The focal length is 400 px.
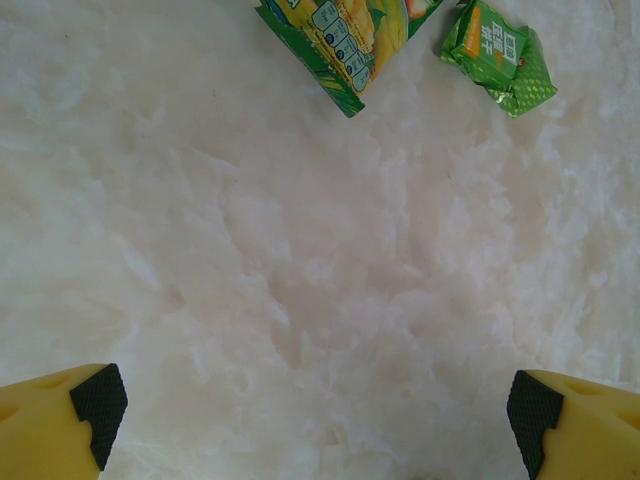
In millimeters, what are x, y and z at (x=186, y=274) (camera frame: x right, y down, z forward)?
(-59, 15, 183)

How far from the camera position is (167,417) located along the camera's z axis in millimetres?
184

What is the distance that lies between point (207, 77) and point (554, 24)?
25.4cm

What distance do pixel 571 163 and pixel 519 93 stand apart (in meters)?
0.096

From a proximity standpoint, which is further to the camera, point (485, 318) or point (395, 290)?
point (485, 318)

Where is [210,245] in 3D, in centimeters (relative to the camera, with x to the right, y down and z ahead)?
(-4.9, 0.1, 18.7)

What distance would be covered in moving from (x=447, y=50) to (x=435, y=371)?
198 mm

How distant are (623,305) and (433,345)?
0.717 ft

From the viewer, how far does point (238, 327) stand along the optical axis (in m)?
0.196

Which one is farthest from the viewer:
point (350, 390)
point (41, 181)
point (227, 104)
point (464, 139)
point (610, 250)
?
point (610, 250)

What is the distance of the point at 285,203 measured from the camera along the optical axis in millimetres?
201

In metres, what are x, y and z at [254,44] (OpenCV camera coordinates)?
(-0.028, -0.095, 0.188)

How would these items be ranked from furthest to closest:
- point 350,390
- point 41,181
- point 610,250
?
point 610,250
point 350,390
point 41,181

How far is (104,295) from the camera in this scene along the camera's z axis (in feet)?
0.554

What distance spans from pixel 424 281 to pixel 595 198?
0.602 ft

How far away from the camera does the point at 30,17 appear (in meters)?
0.150

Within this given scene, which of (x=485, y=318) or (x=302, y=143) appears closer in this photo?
(x=302, y=143)

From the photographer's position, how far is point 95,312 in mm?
168

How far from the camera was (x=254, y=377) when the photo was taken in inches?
7.94

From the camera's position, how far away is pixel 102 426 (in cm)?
8.8

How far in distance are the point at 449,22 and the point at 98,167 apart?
21.3cm

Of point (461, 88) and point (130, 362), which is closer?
point (130, 362)

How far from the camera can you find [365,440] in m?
0.235
